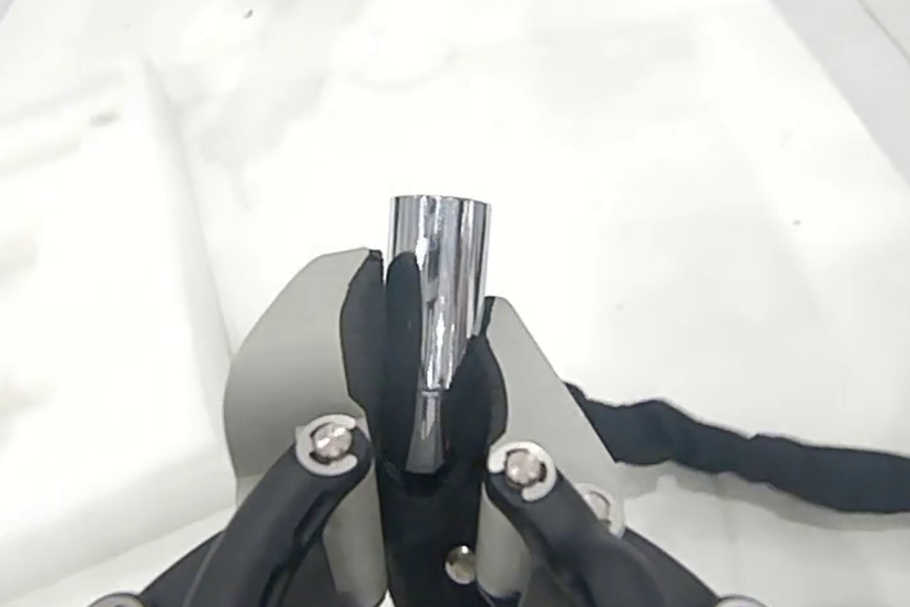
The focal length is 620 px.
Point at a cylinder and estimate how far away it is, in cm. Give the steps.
Position in the image: (439, 235)
Opposite edges: (424, 472), (440, 196)
Size in the image = √((440 - 424)² + (472 - 196)²) = 276 px
Actual size ≈ 5.1 cm
Distance from the camera = focal length · actual size / size in the image = 620 · 5.1 / 276 = 11.5 cm
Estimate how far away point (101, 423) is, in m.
0.24
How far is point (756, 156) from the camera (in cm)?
31.5
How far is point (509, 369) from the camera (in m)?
0.11
